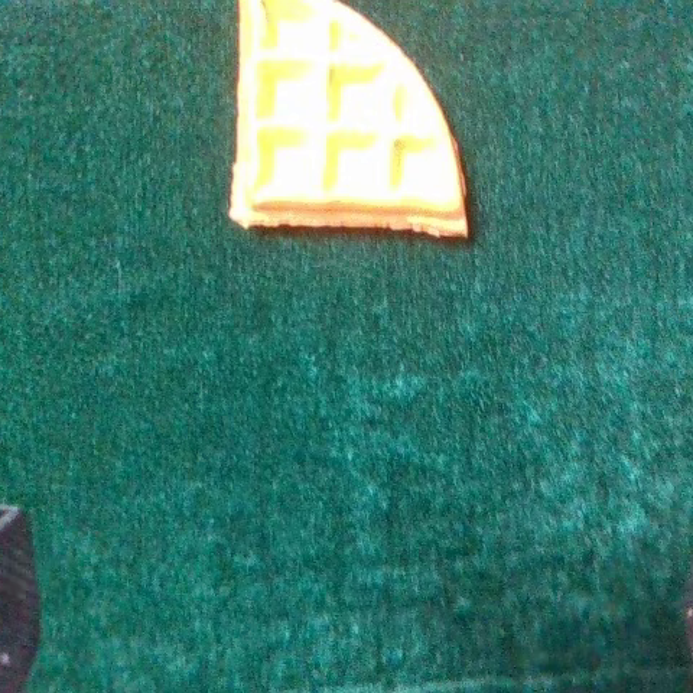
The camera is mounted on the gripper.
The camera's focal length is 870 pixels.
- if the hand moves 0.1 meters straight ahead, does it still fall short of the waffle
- Yes.
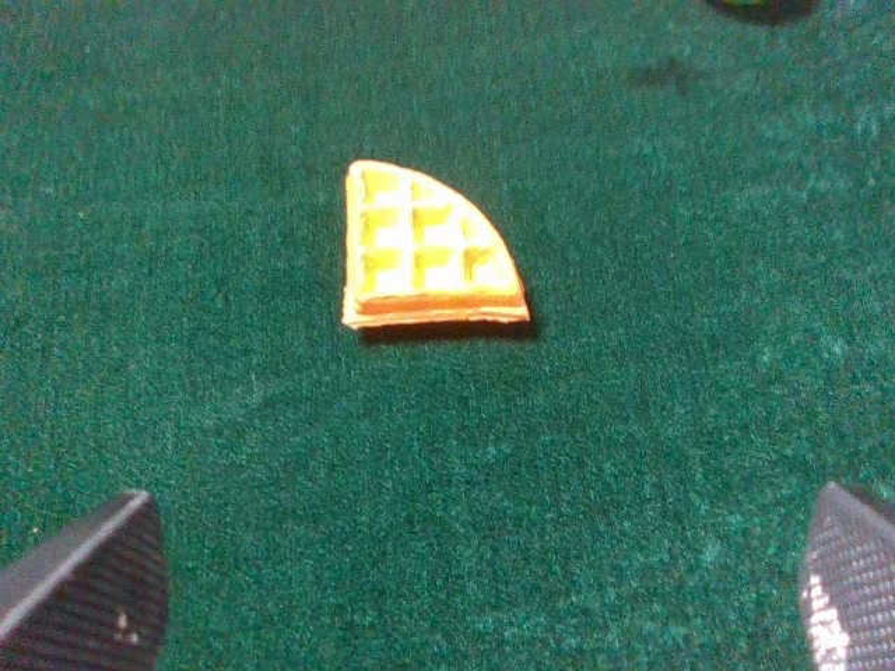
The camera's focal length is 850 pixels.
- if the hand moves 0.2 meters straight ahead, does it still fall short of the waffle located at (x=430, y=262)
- Yes.
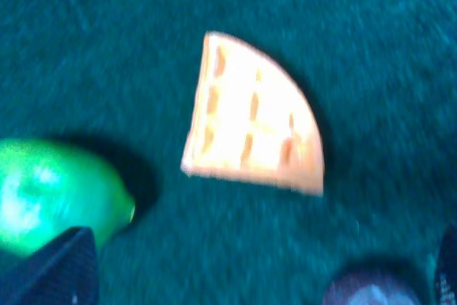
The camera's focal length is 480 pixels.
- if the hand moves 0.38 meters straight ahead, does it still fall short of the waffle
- No.
